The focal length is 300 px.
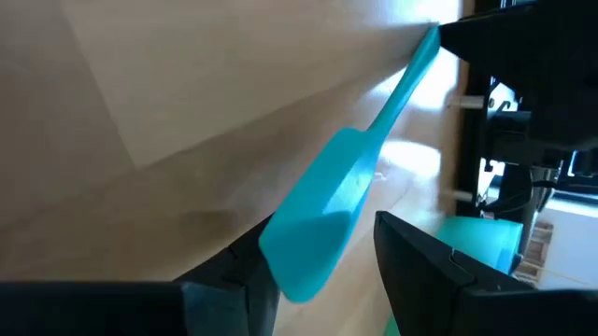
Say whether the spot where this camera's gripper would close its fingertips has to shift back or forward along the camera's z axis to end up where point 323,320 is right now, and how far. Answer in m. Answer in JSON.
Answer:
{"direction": "forward", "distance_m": 0.041}

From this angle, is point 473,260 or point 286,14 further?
point 286,14

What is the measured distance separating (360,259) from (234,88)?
0.402 feet

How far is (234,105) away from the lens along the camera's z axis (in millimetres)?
85

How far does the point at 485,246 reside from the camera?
28.9 centimetres

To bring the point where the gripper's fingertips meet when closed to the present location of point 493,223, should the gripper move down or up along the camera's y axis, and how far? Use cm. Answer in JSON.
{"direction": "down", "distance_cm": 3.5}

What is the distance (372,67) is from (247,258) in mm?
107

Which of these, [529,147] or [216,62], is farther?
[529,147]

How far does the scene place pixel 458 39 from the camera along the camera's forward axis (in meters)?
0.19

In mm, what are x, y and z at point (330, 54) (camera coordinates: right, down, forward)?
(11, -44, 113)

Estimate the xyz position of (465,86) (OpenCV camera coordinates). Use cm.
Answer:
(14.7, -7.6, 26.9)

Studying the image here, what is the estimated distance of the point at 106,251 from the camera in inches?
2.63

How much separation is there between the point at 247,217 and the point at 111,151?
0.04m

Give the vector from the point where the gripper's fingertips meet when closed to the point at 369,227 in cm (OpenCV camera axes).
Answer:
(2.8, 1.3, 6.1)

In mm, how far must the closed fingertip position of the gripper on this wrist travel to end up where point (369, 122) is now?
61

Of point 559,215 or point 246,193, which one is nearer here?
point 246,193

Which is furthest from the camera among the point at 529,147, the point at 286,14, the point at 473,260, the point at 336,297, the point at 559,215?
the point at 559,215

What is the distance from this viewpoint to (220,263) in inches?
2.59

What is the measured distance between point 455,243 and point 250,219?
270mm

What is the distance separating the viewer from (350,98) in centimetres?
13.0

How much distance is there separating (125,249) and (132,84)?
3.8 cm

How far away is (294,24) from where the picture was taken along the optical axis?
0.316 ft

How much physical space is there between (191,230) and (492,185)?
0.36m

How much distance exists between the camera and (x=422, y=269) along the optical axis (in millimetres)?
70

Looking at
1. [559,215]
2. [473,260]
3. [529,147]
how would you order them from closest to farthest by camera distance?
[473,260] < [529,147] < [559,215]

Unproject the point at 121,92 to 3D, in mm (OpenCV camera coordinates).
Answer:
(-38, -17, 63)

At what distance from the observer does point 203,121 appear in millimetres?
79
